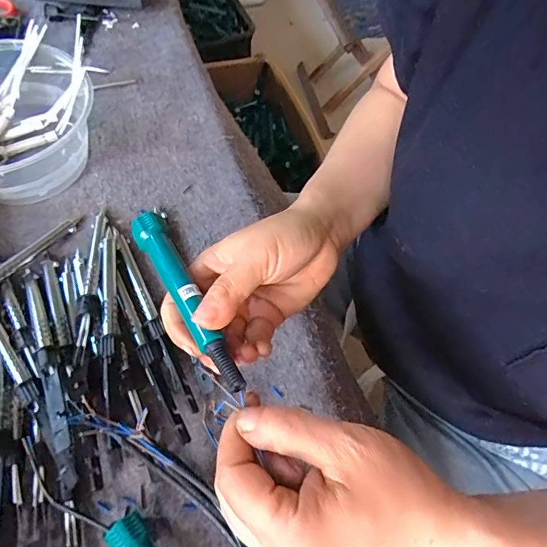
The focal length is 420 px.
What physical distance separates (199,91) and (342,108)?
874mm

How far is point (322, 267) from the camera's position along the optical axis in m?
0.298

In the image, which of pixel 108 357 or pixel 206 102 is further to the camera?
pixel 206 102

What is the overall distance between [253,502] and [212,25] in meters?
1.162

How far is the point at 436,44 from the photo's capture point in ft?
0.935

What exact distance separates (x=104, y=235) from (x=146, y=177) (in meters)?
0.086

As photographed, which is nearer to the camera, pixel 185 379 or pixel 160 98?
pixel 185 379

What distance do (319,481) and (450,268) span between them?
167 mm

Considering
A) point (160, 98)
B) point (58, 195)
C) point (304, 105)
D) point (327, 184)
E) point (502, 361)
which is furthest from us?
point (304, 105)

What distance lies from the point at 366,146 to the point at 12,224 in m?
0.335

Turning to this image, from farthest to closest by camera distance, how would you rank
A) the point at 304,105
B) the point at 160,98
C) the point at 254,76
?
the point at 304,105 > the point at 254,76 > the point at 160,98

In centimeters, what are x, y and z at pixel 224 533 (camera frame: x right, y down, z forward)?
(-3.5, 18.3, 29.5)

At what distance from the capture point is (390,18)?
0.337 metres

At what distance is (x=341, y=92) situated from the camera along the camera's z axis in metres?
1.269

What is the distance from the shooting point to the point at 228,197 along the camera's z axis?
43.0cm

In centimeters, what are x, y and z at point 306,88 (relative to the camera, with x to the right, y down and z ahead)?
(10.3, -58.1, 132.3)

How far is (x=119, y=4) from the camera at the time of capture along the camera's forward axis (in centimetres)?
55.0

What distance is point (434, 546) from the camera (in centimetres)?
19.0

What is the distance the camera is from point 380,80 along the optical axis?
41.4 centimetres

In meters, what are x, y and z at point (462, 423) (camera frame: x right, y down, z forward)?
(0.191, 0.151, 0.424)

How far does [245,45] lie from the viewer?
106.9cm

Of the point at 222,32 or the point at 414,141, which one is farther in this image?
the point at 222,32

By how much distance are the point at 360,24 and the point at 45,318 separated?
3.389ft
